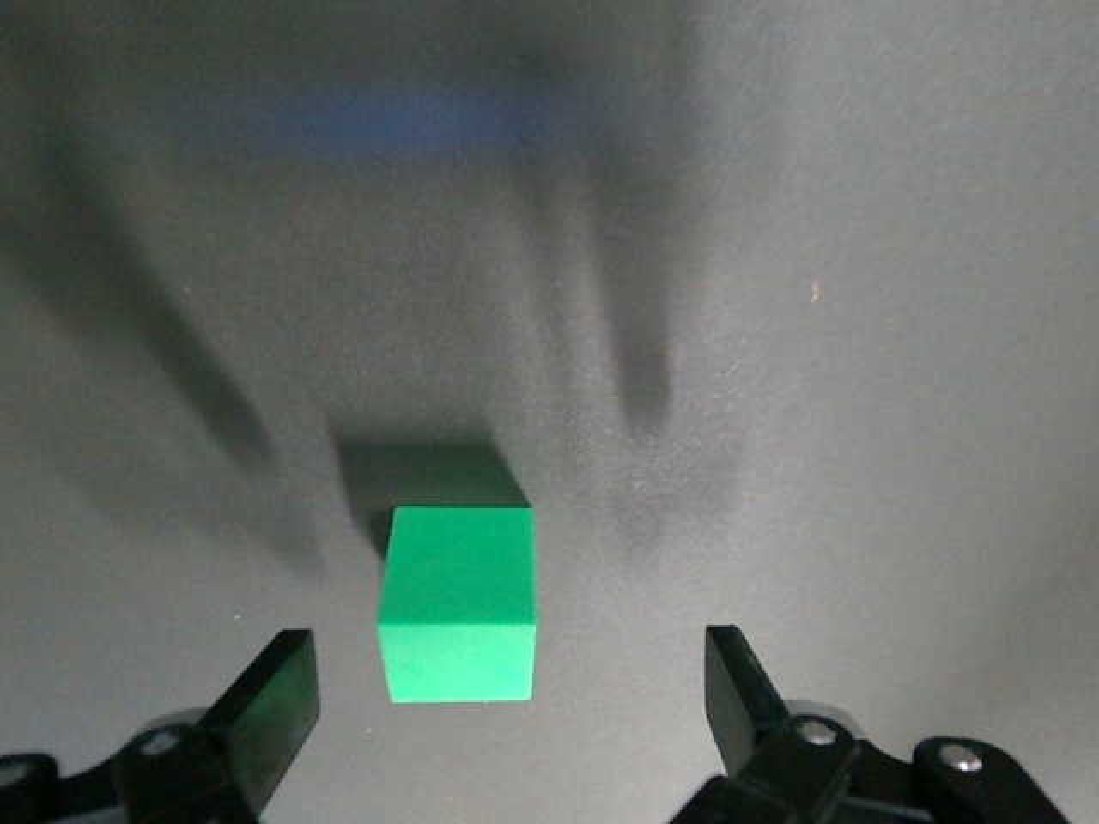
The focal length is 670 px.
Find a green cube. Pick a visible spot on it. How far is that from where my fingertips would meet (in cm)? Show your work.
Where the fingertips would meet: at (513, 670), depth ~ 16.4 cm
Green cube: at (459, 610), depth ~ 14.8 cm
Forward = object depth - fingertip depth = 14.8 - 16.4 = -1.6 cm
Right of the fingertips ~ -1.1 cm
Down from the fingertips ~ -2.0 cm
Total distance = sqrt(forward**2 + right**2 + down**2) = sqrt((-1.6)**2 + (-1.1)**2 + (-2.0)**2) = 2.8 cm
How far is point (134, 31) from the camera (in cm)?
9.7
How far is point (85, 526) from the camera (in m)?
0.162
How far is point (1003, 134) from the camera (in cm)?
11.4
